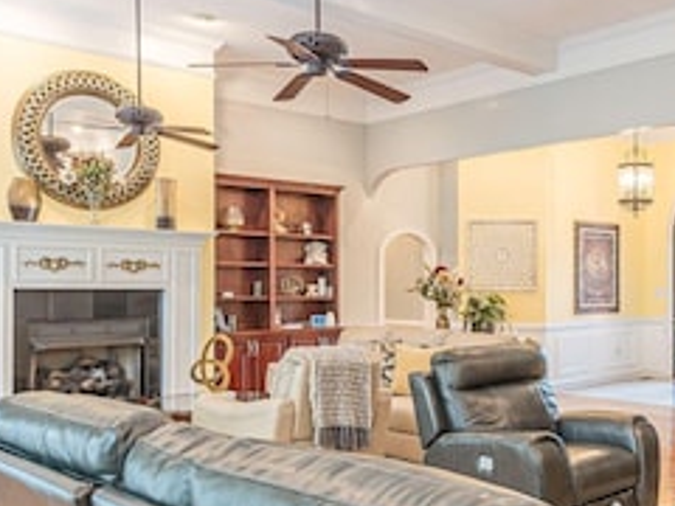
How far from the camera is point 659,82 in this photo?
564 centimetres

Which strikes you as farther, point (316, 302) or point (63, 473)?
point (316, 302)

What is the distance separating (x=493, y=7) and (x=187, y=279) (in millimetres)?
3227

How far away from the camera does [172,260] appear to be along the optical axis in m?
6.83

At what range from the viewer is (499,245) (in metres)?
9.03

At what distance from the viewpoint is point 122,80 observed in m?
6.77

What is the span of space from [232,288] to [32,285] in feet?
6.70

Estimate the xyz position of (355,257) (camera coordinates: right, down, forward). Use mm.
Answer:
(246, 56, 8550)

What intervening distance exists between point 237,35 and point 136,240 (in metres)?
1.77

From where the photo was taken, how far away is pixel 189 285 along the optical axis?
6875 mm

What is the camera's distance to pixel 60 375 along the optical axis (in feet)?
21.5

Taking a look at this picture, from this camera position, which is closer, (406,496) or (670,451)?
(406,496)

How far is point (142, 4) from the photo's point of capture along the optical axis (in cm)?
614

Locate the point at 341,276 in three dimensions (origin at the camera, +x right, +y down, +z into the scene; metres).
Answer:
(0.10, 0.26, 8.44)

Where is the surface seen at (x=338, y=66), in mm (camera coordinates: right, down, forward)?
(43, -988, 4429)

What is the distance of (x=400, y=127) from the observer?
820cm

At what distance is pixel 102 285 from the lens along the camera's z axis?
653 centimetres

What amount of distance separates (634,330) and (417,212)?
10.5 feet

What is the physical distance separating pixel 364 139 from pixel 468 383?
502 cm

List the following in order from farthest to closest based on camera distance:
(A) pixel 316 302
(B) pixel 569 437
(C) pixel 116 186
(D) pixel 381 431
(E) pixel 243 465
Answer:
(A) pixel 316 302, (C) pixel 116 186, (D) pixel 381 431, (B) pixel 569 437, (E) pixel 243 465

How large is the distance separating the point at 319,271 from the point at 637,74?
152 inches

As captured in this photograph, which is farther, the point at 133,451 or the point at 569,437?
the point at 569,437

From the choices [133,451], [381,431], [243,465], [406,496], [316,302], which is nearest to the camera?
[406,496]
